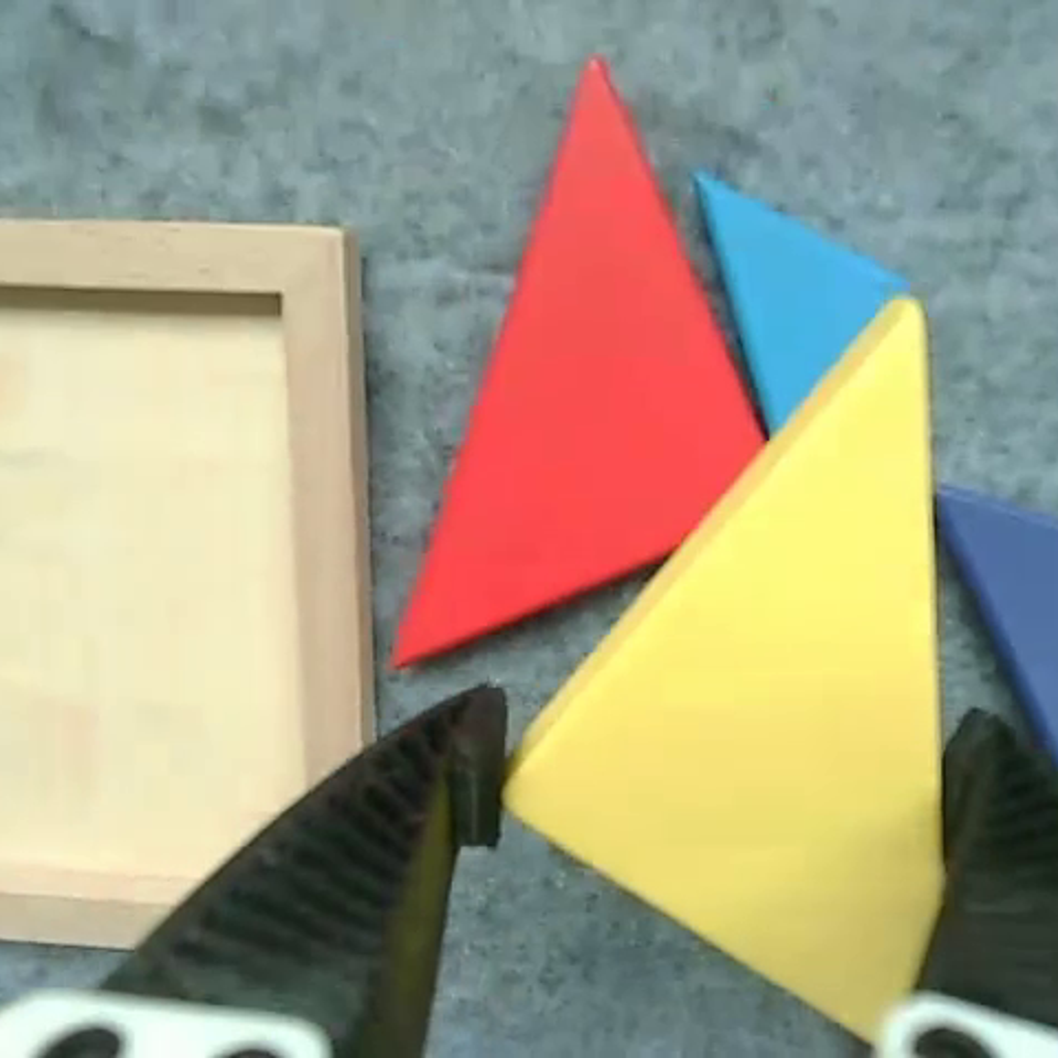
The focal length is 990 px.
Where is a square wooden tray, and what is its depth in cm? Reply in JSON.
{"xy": [113, 600], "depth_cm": 16.7}
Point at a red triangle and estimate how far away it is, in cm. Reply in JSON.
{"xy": [613, 424], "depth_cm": 14.8}
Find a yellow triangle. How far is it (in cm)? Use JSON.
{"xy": [737, 759], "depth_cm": 11.5}
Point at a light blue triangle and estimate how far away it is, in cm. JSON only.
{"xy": [805, 296], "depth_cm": 14.1}
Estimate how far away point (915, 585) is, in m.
0.11
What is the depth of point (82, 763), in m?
0.17
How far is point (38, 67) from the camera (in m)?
0.15
